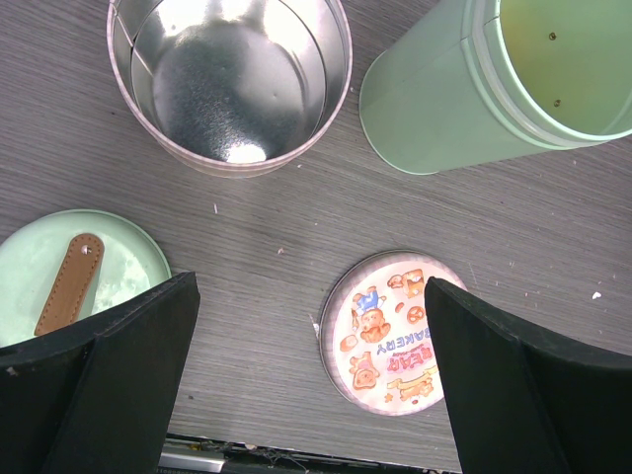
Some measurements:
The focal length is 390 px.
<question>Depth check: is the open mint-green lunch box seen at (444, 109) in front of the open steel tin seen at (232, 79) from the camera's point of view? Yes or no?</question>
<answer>yes</answer>
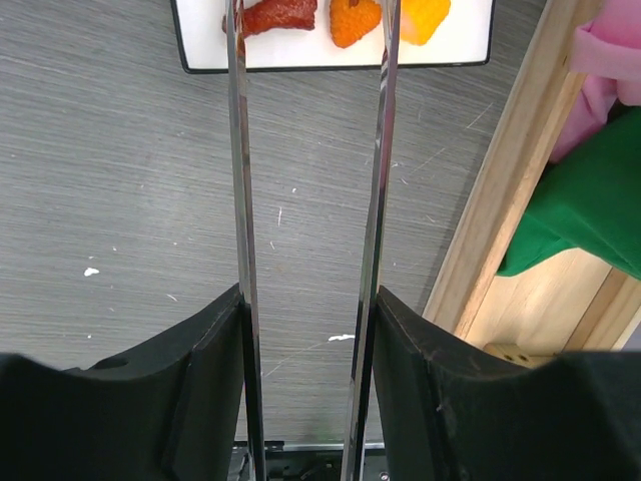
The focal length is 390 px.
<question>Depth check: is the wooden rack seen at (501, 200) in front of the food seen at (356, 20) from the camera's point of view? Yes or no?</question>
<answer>no</answer>
